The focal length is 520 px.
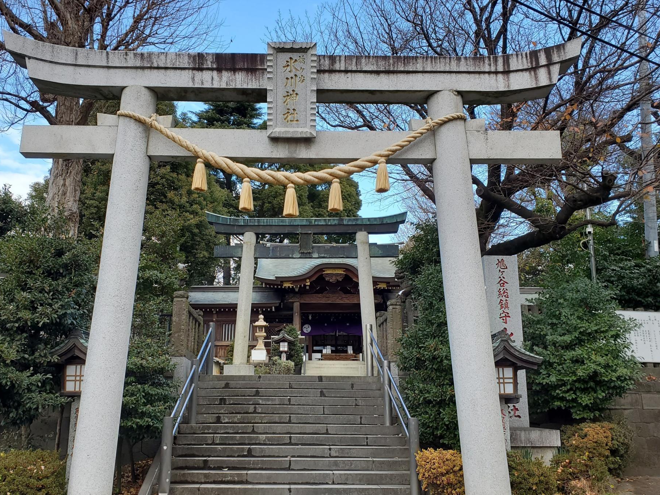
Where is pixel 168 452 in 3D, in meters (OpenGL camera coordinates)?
(-1.97, -2.50, -6.32)

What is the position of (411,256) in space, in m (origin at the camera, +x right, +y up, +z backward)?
(1.93, -0.21, -12.22)

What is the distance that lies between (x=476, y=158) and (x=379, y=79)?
4.81 ft

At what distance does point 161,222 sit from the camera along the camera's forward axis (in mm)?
12850

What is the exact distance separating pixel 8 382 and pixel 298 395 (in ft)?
14.2

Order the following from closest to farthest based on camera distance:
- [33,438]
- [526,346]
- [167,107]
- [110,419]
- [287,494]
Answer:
[110,419] < [287,494] < [33,438] < [526,346] < [167,107]

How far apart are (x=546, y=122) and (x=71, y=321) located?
823 cm

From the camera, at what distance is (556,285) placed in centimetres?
1044

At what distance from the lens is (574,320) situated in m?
8.99

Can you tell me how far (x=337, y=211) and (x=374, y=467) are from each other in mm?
3589

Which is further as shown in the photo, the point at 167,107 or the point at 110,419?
the point at 167,107

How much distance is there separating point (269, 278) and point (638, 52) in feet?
39.5

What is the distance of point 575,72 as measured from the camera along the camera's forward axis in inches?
345

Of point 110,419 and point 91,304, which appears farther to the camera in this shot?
point 91,304

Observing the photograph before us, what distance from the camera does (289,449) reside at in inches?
284

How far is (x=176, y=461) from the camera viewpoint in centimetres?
691

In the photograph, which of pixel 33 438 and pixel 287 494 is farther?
pixel 33 438

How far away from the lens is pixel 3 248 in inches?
286

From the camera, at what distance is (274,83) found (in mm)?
6027

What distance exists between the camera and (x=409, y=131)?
6.04m

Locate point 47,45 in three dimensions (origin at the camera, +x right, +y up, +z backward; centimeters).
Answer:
(-320, 229, -588)

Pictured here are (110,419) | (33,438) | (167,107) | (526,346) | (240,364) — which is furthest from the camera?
(167,107)

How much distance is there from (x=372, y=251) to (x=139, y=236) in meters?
9.03
